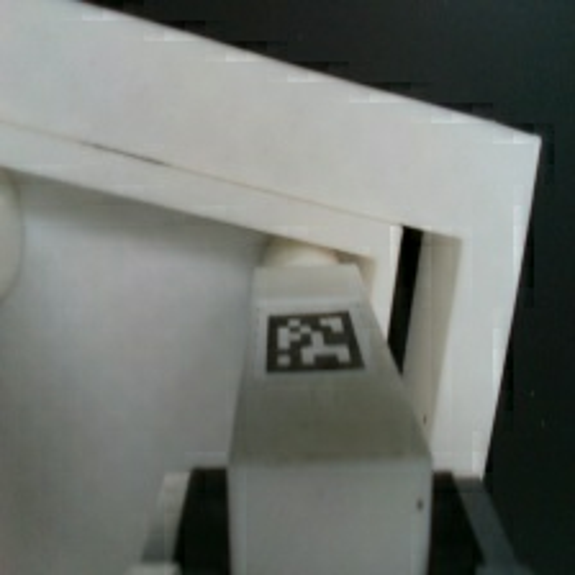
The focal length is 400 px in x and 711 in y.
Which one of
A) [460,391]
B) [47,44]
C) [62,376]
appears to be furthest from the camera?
[62,376]

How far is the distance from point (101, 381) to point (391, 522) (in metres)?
0.126

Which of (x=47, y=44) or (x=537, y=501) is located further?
(x=537, y=501)

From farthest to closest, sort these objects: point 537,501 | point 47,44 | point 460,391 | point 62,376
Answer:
1. point 537,501
2. point 62,376
3. point 460,391
4. point 47,44

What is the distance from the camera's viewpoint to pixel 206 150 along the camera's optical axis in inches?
4.48

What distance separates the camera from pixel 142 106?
11.1 cm

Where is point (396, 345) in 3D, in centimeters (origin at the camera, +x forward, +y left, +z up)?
(15.9, -4.1, -1.4)

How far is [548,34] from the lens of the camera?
0.143 meters

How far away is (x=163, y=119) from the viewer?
11.2cm

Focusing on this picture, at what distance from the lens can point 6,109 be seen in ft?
0.359

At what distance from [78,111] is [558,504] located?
20.3 centimetres

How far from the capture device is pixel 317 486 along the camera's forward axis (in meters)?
0.062

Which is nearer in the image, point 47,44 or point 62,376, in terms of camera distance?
point 47,44

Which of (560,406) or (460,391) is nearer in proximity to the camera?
(460,391)

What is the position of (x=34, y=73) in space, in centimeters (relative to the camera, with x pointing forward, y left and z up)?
(10.8, 6.8, 3.1)

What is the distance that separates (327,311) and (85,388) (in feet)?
0.355

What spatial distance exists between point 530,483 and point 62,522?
0.195 m

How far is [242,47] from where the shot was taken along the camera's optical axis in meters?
0.138

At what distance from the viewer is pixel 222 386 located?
15.5 cm

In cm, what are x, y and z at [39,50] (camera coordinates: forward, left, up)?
(10.7, 6.6, 3.5)

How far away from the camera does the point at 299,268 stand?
114 millimetres

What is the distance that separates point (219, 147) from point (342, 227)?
0.038m

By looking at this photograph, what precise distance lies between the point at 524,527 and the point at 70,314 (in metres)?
0.193
